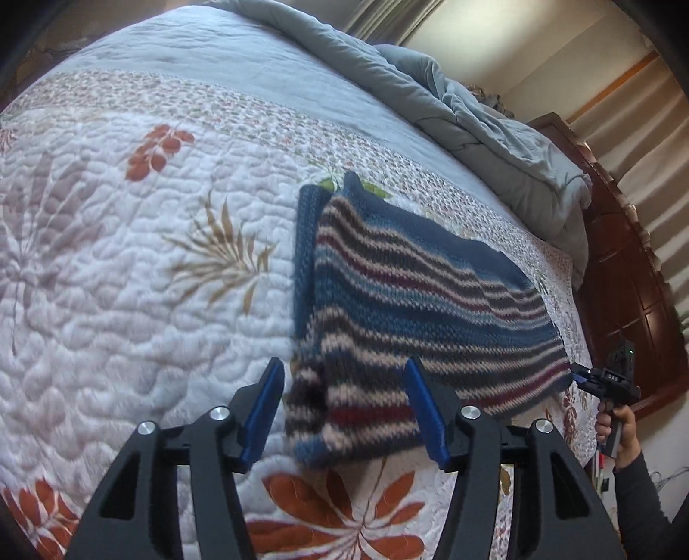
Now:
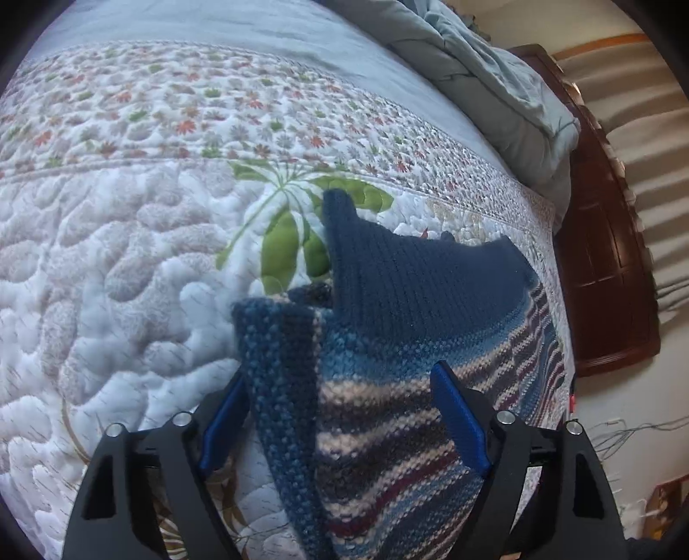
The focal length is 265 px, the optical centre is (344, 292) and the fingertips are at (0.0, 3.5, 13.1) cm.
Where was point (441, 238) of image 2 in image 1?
[426, 220]
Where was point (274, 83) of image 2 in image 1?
[330, 136]
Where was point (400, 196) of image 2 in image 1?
[398, 198]
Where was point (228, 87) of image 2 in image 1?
[306, 132]
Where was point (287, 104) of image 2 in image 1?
[336, 146]
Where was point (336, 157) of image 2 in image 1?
[360, 172]
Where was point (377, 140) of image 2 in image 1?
[389, 172]
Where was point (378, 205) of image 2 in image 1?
[382, 196]
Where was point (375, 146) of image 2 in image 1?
[387, 174]
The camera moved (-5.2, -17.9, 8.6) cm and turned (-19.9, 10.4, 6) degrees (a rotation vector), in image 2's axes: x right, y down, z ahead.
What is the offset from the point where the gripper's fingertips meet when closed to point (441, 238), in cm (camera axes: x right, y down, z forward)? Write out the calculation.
Match in image 1: (426, 220)
Lens distortion: small
With the camera's turn undone = (426, 220) rotated by (19.9, -10.4, -6) degrees = (371, 104)
Disparity in y = 104 - 238 = -134 px
Pixels from centre = 104 - 292 = -188 px
Depth = (focal length * move down - pixels from centre * move ahead) / disparity = (265 * (-17.9) - (-188) * 8.6) / (-134) = (-4743.5 - (-1616.8)) / (-134) = -3126.7 / (-134) = 23.3 cm
Right of the camera: about 9.1 cm
Down from the camera: about -5.1 cm
From the fingertips = (right, down, depth) - fingertips = (9.1, -5.1, 23.3) - (0.0, 3.5, 13.1) = (9.1, -8.6, 10.2) cm
Between the fingers? no
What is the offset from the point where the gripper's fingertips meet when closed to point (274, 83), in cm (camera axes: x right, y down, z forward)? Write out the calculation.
Match in image 1: (330, 136)
Lens distortion: significant, but it mostly cancels in the depth
With the camera's turn undone = (330, 136) rotated by (19.9, -10.4, -6) degrees = (237, -33)
Disparity in y = -33 - 83 = -116 px
Pixels from centre = -33 - 292 = -325 px
Depth = (focal length * move down - pixels from centre * move ahead) / disparity = (265 * (-17.9) - (-325) * 8.6) / (-116) = (-4743.5 - (-2795)) / (-116) = -1948.5 / (-116) = 16.8 cm
Right of the camera: about -5.9 cm
Down from the camera: about -17.9 cm
From the fingertips = (right, down, depth) - fingertips = (-5.9, -17.9, 16.8) - (0.0, 3.5, 13.1) = (-5.9, -21.4, 3.7) cm
Between the fingers? no
